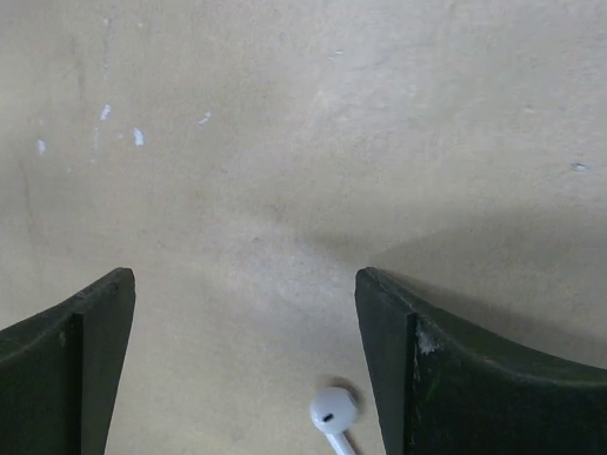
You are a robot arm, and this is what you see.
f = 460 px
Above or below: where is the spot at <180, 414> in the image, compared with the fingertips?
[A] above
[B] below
B
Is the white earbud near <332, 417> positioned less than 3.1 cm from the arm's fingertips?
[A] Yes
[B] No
B
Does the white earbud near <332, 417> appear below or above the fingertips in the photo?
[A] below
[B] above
A
